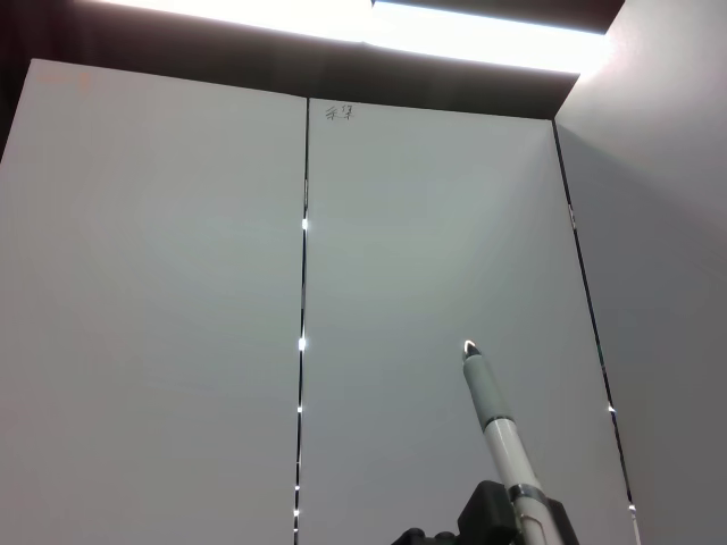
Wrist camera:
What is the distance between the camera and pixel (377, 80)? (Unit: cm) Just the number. 315.4
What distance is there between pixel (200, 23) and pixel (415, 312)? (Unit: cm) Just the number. 232.9
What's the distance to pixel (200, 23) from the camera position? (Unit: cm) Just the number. 284.6
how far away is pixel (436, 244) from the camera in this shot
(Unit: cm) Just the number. 98.7
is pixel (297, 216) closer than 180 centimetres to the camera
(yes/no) yes
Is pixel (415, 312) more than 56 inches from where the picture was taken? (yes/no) no
